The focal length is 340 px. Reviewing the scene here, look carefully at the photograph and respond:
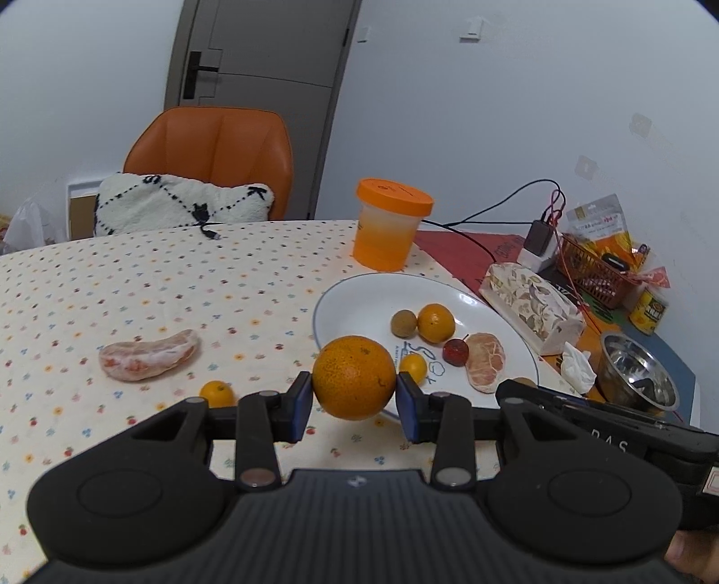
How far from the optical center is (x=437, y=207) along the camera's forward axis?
112.4 centimetres

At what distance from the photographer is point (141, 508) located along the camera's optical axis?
43mm

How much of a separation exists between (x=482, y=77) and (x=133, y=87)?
1421 mm

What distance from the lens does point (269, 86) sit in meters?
1.345

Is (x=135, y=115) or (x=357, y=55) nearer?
(x=135, y=115)

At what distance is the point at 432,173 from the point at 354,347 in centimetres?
111.9

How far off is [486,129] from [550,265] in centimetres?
50.7

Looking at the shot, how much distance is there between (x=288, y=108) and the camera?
146.5 centimetres

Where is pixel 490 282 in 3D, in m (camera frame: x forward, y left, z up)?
(0.431, -0.182, 0.025)

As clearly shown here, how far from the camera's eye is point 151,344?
0.738 ft

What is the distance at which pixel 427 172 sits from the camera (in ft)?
3.724

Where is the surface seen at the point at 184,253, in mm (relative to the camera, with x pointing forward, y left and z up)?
(376, 215, 59)

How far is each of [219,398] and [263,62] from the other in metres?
1.626

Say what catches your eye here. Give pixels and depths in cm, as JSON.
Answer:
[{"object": "white glazed plate", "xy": [341, 292], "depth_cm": 31.2}]

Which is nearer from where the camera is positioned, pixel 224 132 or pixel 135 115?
pixel 224 132

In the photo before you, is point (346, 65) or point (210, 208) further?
point (346, 65)

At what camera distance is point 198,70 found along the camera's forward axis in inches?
44.03

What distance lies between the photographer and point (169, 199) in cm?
67.4
